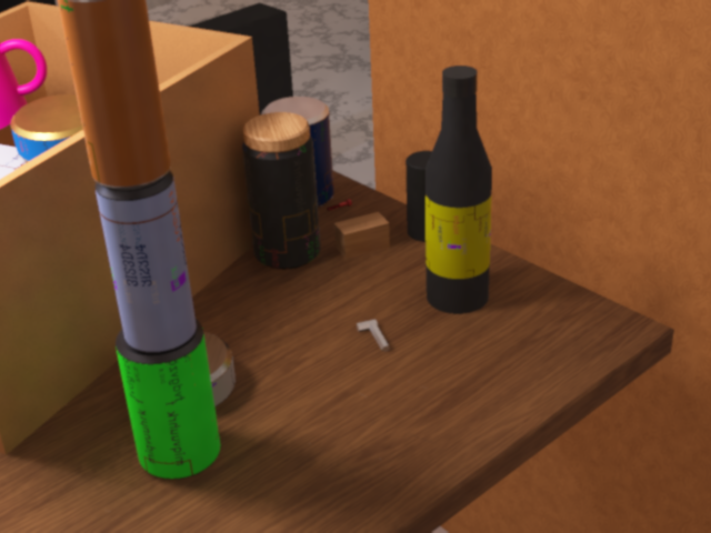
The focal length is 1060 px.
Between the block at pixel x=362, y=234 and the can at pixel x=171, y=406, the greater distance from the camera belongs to the block.
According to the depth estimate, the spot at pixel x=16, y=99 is 104.1 cm from the camera.
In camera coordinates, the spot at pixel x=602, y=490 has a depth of 159.6 cm.
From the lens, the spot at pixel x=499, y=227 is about 153.5 cm away.
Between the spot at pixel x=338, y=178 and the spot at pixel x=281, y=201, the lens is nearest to the spot at pixel x=281, y=201.
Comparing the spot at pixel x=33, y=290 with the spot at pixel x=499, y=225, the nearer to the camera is the spot at pixel x=33, y=290.
